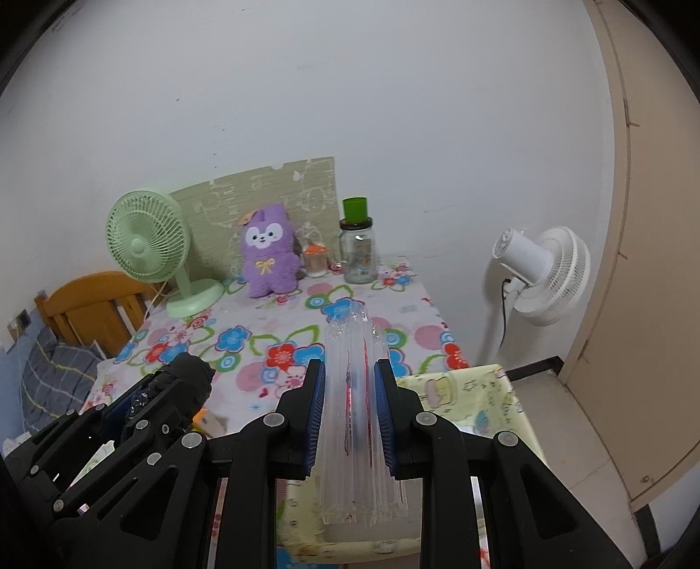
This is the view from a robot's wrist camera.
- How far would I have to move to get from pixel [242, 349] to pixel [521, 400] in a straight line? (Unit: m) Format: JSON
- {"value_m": 1.234}
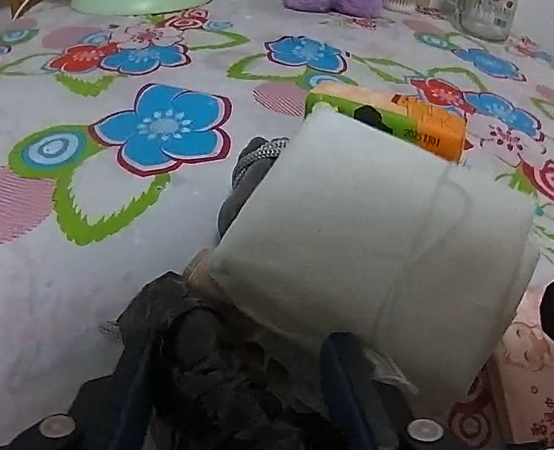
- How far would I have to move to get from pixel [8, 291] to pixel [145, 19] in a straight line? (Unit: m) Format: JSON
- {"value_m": 0.366}
